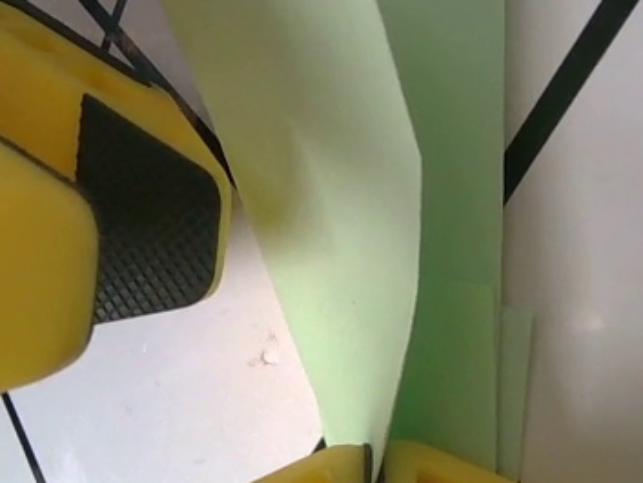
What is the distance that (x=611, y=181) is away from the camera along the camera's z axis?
0.254ft

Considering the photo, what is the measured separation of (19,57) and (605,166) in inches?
2.85

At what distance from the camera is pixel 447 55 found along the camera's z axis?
0.296 ft

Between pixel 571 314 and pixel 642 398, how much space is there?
0.038ft

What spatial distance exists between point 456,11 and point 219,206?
1.52 inches

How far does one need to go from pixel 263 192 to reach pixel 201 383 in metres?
0.04

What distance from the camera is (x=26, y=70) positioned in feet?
0.30

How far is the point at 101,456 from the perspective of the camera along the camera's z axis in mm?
157

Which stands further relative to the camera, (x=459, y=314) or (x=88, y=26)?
(x=88, y=26)

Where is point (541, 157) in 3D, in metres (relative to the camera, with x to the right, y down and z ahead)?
(0.026, -0.010, 0.083)

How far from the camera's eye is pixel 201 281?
9.2 centimetres

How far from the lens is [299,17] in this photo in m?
0.11

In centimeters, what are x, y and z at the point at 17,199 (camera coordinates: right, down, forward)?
(-2.3, -0.3, 5.5)

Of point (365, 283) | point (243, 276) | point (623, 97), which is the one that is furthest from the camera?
point (243, 276)

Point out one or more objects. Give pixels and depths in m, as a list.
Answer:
- paper [379,139]: 0.098 m

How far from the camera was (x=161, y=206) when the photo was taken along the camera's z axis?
8.9cm

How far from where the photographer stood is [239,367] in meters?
0.12

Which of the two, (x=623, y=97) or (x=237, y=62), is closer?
(x=623, y=97)
